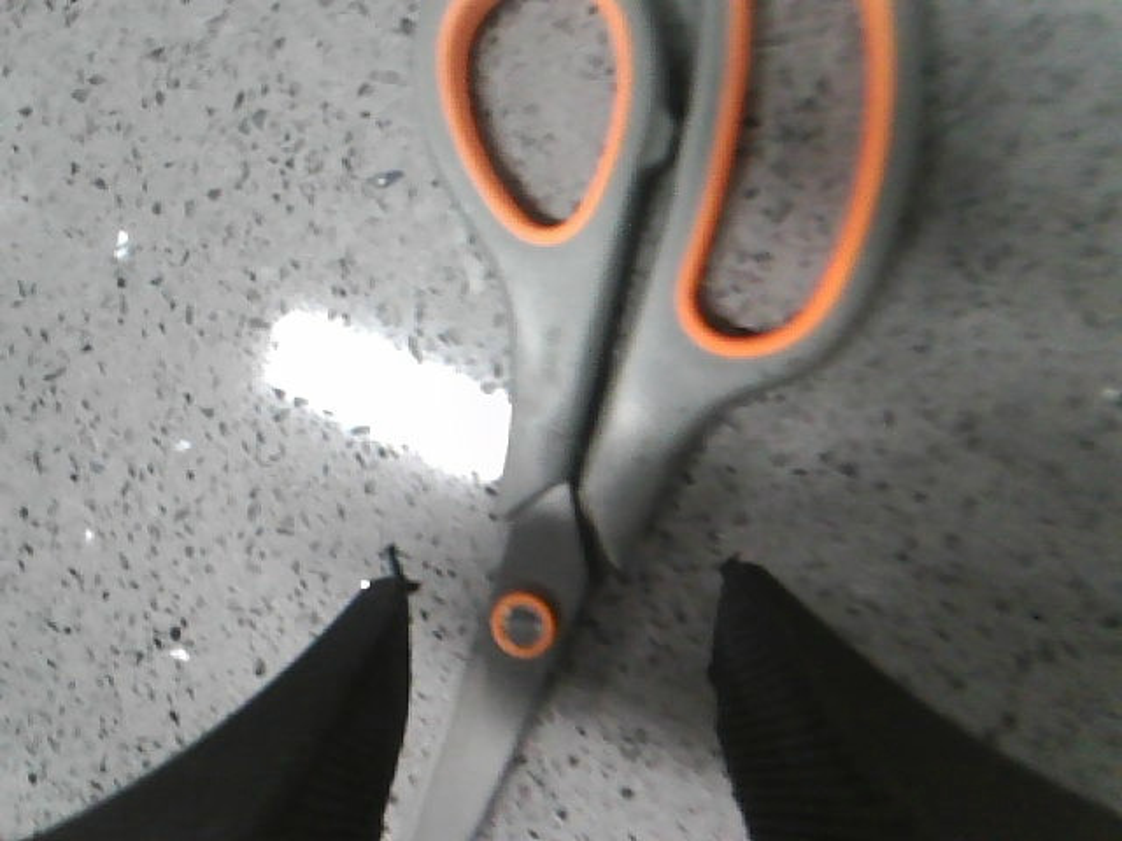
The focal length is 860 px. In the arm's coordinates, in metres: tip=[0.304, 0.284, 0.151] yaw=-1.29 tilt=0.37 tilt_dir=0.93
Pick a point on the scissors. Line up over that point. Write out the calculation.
Scissors: pixel (609, 407)
Spot straight below the gripper: (603, 588)
Offset right in the picture ≈ 0.002 m
Offset up in the picture ≈ 0.030 m
Picture right, in the arm's axes = (cos(yaw), sin(yaw)) = (cos(-1.29), sin(-1.29)) = (0.277, -0.961)
Picture up, in the arm's axes = (-sin(yaw), cos(yaw)) = (0.961, 0.277)
Move = offset right × picture right + offset up × picture up = 0.002 × (0.277, -0.961) + 0.030 × (0.961, 0.277) = (0.029, 0.006) m
Target = tip + move = (0.304, 0.284) + (0.029, 0.006) = (0.333, 0.290) m
Length of the move = √(0.029² + 0.006²) = 0.030 m
Lined up before the move (within 0.02 m)? 0.030 ≥ 0.02, so no
